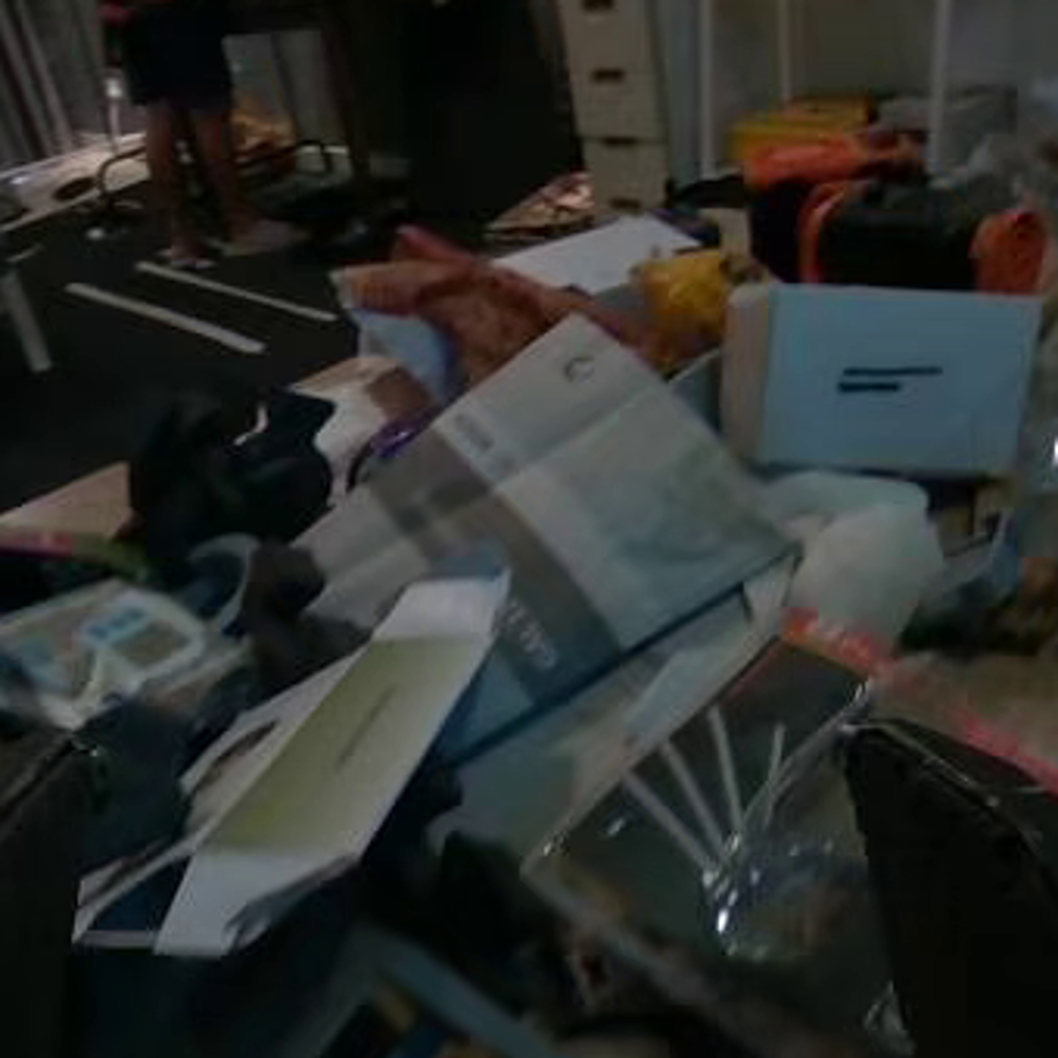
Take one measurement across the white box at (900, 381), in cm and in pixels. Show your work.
Real size ≈ 11.4 cm
Opposite edges: (723, 371), (1024, 388)
Size in pixels = √((1024 - 723)² + (388 - 371)²) = 301 px
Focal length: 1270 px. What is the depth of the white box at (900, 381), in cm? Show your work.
Distance = focal length × real size / size in pixels = 1270 × 11.4 / 301 = 48.1 cm
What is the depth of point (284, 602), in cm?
45.8
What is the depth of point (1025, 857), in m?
0.083
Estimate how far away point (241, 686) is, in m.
0.435
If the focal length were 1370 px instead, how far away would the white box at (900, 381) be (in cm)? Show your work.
Distance = focal length × real size / size in pixels = 1370 × 11.4 / 301 = 51.9 cm
